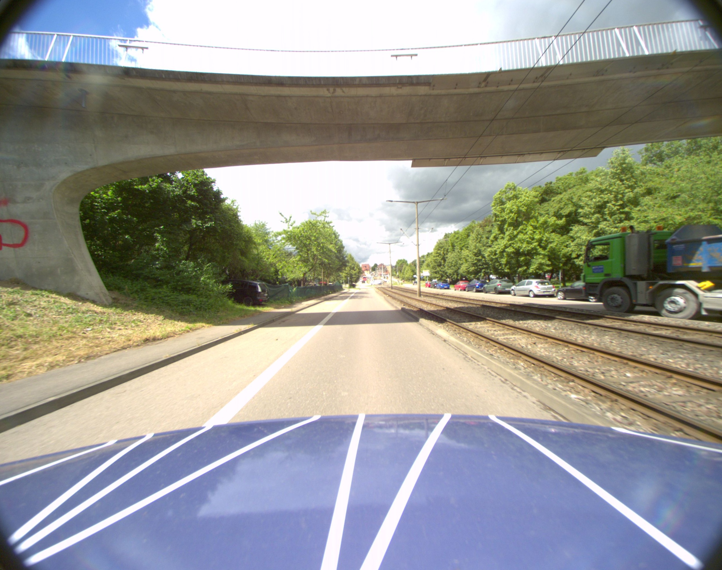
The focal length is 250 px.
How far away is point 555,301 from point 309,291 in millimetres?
20478

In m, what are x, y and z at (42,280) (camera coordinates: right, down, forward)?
(-10.96, -0.27, 8.68)

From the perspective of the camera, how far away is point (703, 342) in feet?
19.4

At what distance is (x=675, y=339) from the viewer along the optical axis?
6.30 metres

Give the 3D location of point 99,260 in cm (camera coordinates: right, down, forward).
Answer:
(-1235, -126, 1189)

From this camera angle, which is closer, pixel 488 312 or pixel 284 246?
pixel 488 312

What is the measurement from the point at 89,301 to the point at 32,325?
8.94 ft

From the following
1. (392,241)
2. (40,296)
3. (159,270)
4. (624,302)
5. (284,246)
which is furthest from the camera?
(392,241)

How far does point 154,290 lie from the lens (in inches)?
496

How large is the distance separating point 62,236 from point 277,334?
8070 mm

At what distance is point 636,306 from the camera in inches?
354

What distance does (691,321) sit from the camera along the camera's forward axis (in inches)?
301

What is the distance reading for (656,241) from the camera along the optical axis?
8.44 metres

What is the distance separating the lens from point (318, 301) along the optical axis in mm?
22837

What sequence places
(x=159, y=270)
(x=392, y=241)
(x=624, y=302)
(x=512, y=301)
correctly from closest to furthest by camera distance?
(x=624, y=302) → (x=159, y=270) → (x=512, y=301) → (x=392, y=241)

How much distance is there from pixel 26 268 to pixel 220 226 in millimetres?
7839

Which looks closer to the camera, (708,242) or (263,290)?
(708,242)

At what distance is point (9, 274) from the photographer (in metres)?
8.49

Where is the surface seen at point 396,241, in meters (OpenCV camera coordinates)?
(7.63, -10.34, 56.30)

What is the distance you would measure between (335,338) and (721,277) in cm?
1151

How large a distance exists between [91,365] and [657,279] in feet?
53.9

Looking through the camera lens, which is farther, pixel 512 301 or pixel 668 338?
pixel 512 301

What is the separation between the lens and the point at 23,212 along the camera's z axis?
27.5 feet
